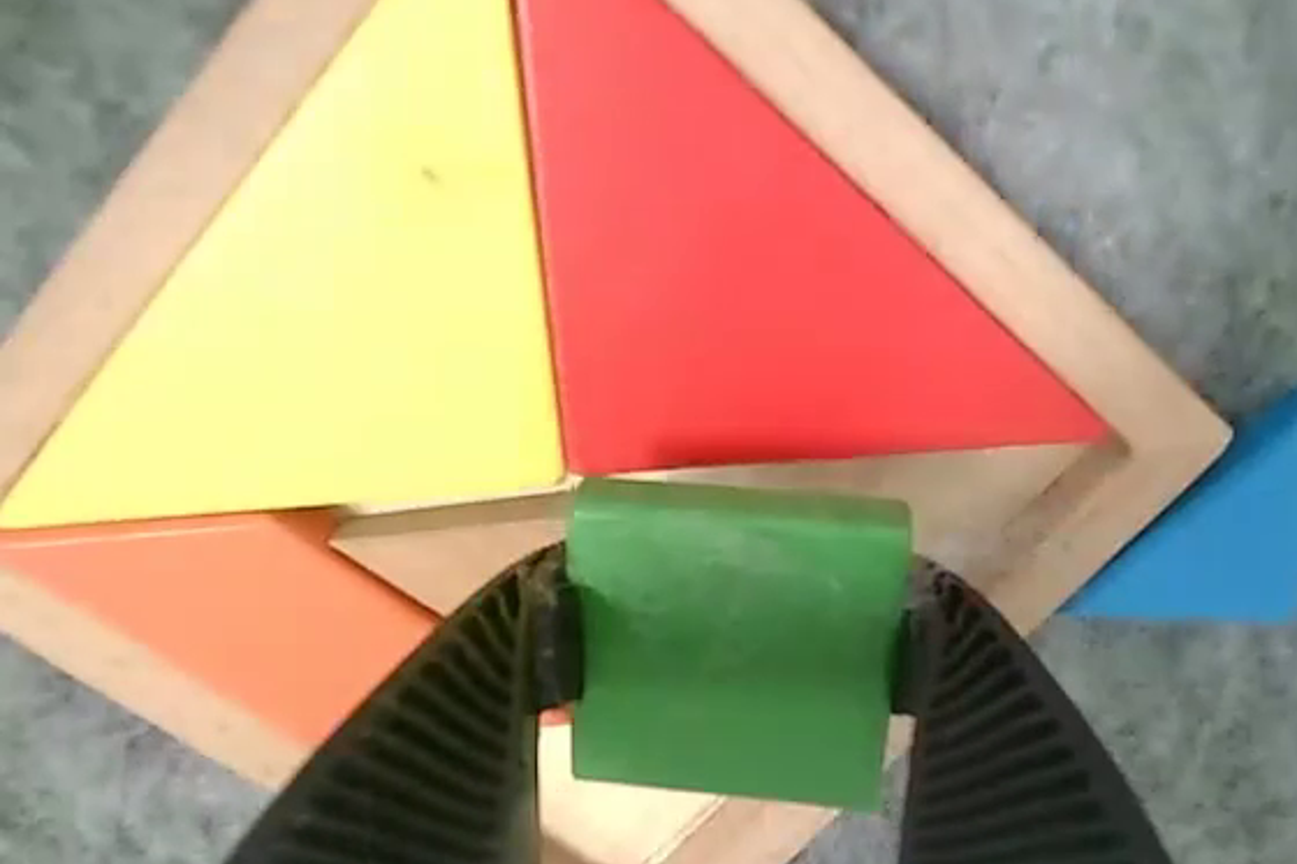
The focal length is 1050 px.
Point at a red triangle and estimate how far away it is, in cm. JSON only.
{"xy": [716, 237], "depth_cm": 12.3}
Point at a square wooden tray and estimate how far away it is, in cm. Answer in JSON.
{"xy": [929, 214], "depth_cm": 12.4}
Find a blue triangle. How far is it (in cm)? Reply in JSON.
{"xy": [1228, 515], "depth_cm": 14.0}
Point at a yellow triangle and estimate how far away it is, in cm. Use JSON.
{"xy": [348, 283], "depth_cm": 12.1}
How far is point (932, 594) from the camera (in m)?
0.112
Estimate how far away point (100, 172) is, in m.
0.124
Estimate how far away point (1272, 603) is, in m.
0.144
